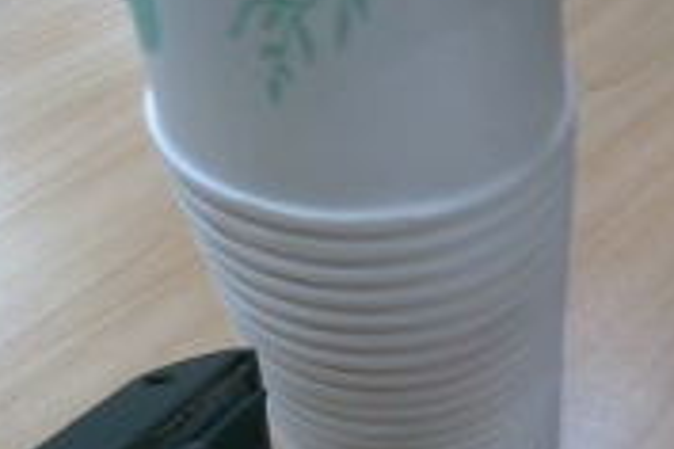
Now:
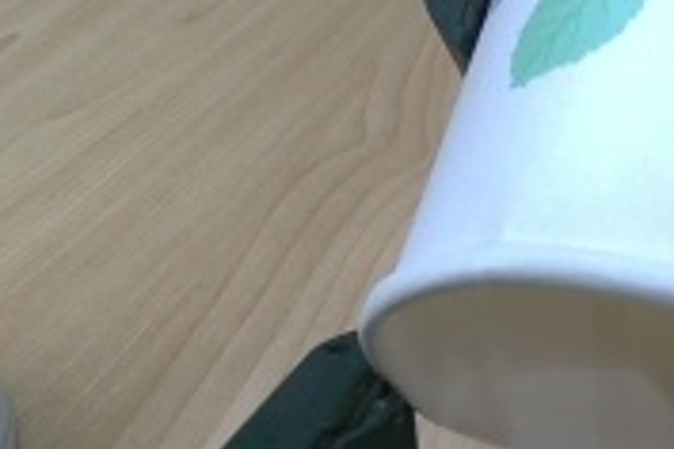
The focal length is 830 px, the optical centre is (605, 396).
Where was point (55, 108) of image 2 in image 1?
[596, 79]
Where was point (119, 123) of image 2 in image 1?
[650, 107]
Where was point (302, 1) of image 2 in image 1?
out of view
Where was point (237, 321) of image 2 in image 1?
out of view
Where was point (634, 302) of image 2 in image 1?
moved
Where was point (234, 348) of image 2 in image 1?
out of view
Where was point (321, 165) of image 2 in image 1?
out of view
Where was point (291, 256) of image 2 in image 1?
out of view
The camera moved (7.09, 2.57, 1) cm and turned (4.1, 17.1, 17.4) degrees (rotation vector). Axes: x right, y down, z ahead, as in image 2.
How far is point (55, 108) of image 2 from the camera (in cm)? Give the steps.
Match in image 1: (596, 79)
Lens distortion: too large to triangulate
Estimated depth ≈ 30.2 cm
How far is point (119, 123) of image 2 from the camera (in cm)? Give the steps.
Match in image 1: (650, 107)
Lens distortion: small
Without the rotation = (650, 107) rotated by (-4.1, -17.1, -17.4) degrees = (321, 198)
Parallax in x = 321 − 119 = 202 px
Pixels from centre = 321 − 605 = -284 px
Depth = (focal length × move right − pixels from centre × move ahead) ÷ parallax = (830 × 7.09 − (-284) × 1) ÷ 202 = (5884.7 − (-284)) ÷ 202 = 6168.7 ÷ 202 = 30.5 cm
